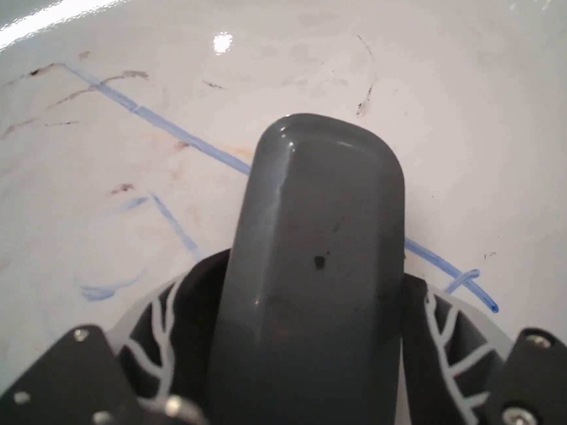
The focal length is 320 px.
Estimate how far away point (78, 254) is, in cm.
9.8
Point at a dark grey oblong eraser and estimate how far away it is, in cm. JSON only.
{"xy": [303, 362], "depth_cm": 8.5}
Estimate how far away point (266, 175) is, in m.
0.10
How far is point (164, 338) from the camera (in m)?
0.07
